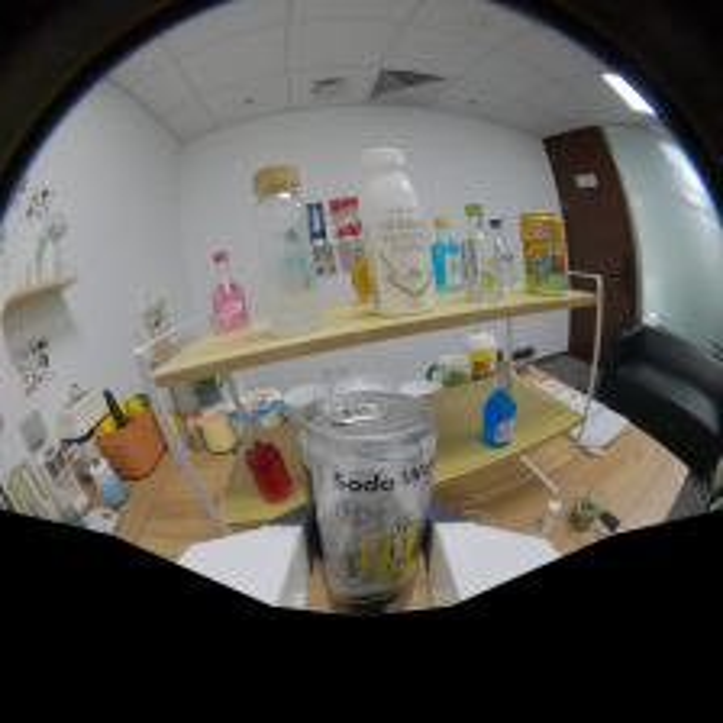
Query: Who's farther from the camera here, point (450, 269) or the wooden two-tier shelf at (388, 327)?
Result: Point (450, 269) sits farther back.
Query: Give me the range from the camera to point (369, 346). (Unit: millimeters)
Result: It's about 2136 mm away.
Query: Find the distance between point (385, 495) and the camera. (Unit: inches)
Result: It's roughly 3.2 in from the lens.
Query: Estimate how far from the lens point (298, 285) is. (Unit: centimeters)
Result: Somewhere near 20.3 cm.
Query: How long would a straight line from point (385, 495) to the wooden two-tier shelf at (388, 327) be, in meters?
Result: Around 0.142 m.
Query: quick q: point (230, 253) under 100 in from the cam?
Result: yes
